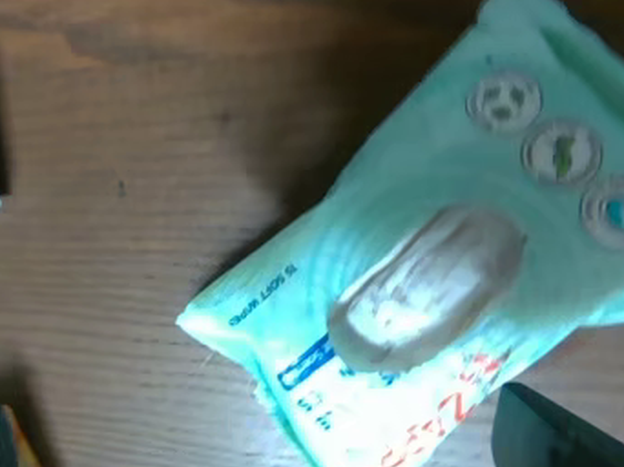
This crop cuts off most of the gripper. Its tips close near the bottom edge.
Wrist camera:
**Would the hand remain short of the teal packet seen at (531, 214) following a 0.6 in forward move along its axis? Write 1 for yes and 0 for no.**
1

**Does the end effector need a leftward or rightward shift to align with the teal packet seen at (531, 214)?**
right

